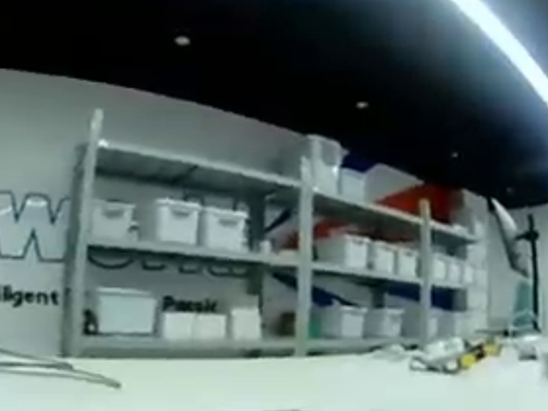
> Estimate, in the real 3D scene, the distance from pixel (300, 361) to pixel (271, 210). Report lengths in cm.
~220 cm
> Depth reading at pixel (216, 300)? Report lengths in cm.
~306 cm
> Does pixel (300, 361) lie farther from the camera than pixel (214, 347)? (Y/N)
N
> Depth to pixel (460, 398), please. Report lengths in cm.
~75 cm
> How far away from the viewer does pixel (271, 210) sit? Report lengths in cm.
~347 cm
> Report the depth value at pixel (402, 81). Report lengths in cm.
~361 cm
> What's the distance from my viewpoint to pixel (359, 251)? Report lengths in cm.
~330 cm
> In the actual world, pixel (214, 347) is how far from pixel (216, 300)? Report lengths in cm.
~54 cm
